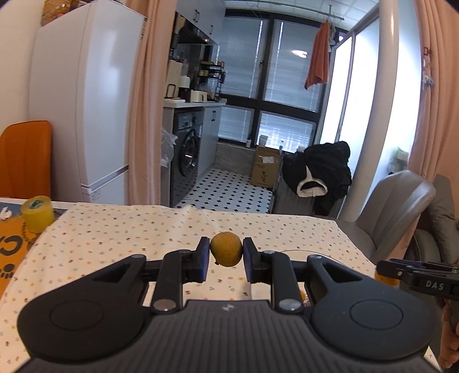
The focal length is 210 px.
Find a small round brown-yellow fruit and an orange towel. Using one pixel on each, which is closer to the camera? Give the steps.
Small round brown-yellow fruit: at (225, 244), depth: about 12.9 cm
Orange towel: at (318, 74), depth: about 163.8 cm
Compare the depths: 12.9 < 163.8
Answer: small round brown-yellow fruit
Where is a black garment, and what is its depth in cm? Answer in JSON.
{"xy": [326, 161], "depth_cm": 110.7}
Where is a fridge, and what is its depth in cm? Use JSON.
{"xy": [85, 53], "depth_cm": 56.4}
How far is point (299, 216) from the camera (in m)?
0.551
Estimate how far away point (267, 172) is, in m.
2.465
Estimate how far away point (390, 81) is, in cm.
83.0
